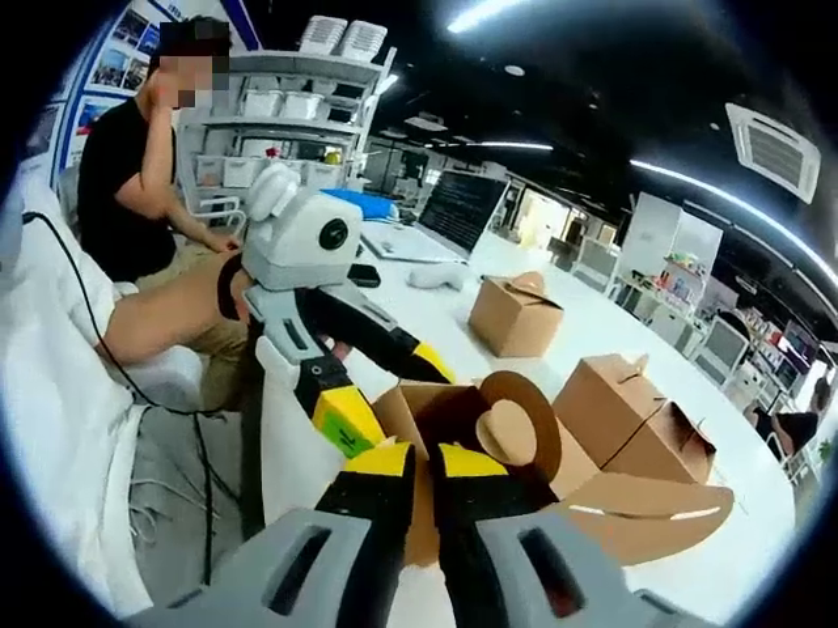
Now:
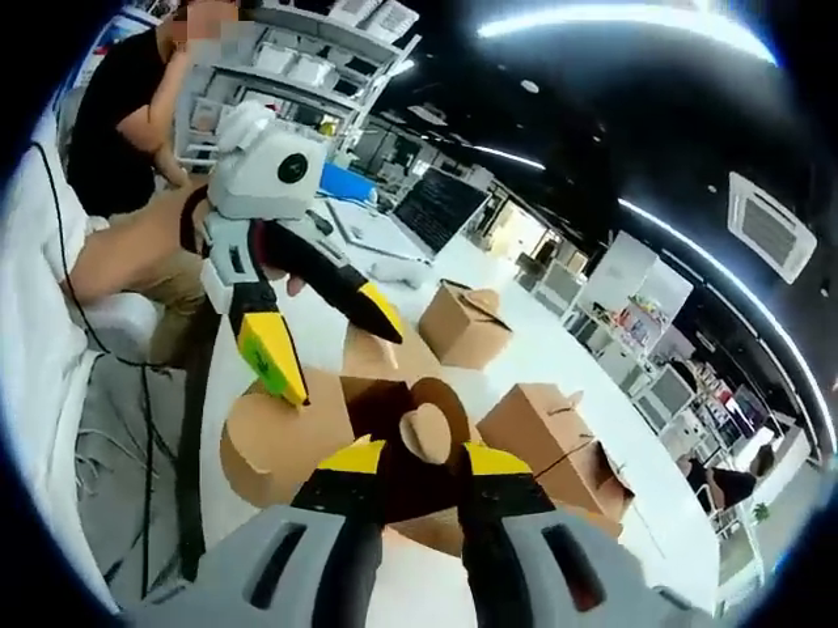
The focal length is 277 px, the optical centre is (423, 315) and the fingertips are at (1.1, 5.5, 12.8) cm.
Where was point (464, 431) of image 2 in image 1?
[548, 419]
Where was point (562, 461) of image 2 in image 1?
[642, 427]
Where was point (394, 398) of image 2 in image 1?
[464, 403]
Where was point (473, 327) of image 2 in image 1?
[525, 312]
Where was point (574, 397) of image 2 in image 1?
[640, 361]
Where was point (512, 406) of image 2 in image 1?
[582, 381]
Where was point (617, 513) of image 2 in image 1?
[704, 472]
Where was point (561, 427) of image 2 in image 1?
[633, 394]
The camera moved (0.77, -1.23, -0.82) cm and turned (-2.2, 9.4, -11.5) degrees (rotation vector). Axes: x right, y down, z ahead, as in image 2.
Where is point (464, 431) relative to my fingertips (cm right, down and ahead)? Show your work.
Match in image 1: (548, 419)
Lens distortion: too large to triangulate
Estimated depth ~ 13.8 cm
Right of the camera ~ 2.2 cm
Down from the camera ~ 6.2 cm
Offset = (right, down, depth) - fingertips = (2.2, 6.2, 13.8) - (1.1, 5.5, 12.8) = (1.1, 0.7, 1.0) cm
Would the fingertips close on that exact spot? maybe
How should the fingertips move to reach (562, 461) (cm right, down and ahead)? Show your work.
Match in image 1: (642, 427)
Lens distortion: too large to triangulate
Estimated depth ~ 21.0 cm
Right of the camera ~ 13.1 cm
Down from the camera ~ 13.7 cm
Offset = (right, down, depth) - fingertips = (13.1, 13.7, 21.0) - (1.1, 5.5, 12.8) = (12.0, 8.2, 8.2) cm
Would the fingertips close on that exact spot? no
